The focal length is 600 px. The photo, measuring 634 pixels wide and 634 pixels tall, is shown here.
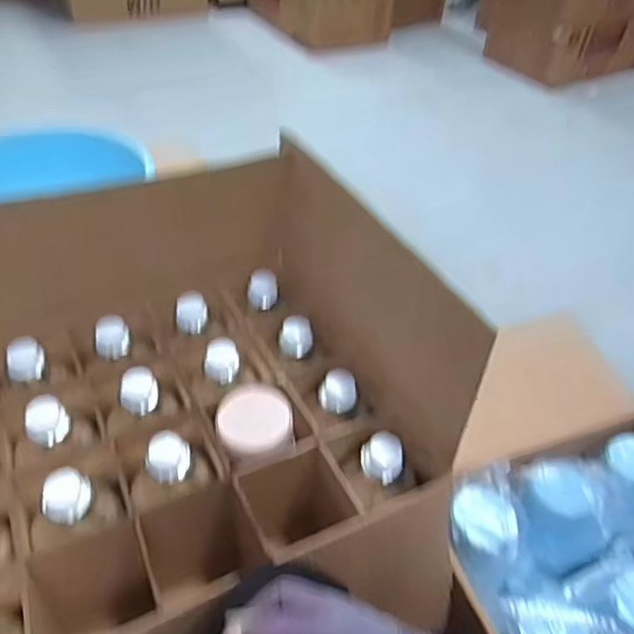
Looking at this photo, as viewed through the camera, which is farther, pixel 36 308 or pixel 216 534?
pixel 36 308

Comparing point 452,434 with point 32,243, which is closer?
point 452,434

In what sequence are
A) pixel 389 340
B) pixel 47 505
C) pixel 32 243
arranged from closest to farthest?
pixel 47 505 < pixel 389 340 < pixel 32 243

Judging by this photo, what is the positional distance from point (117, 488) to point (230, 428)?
14.9cm

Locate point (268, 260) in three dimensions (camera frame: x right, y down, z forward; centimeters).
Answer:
(-7.5, -8.7, 94.0)

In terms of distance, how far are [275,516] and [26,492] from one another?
0.32 metres

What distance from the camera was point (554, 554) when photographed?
869 mm

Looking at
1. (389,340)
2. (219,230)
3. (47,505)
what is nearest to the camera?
(47,505)

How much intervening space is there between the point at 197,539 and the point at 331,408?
23.2cm

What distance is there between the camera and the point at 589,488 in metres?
0.83

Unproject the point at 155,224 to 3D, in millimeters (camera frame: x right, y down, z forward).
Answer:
(-240, -138, 899)

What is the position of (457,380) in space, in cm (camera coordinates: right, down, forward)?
(15.0, 6.9, 64.6)

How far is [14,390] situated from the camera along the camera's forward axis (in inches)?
32.05

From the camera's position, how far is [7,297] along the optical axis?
81.4 centimetres

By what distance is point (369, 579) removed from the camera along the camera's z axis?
2.254 feet

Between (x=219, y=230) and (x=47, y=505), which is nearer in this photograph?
(x=47, y=505)

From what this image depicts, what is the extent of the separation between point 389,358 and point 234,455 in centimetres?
22.4

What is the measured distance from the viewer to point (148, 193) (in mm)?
887

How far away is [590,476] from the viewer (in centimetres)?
83.5

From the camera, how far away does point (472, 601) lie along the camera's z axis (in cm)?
74.7

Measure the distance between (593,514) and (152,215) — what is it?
0.76m

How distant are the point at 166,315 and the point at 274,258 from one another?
18.7 centimetres

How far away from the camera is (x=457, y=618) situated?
756mm
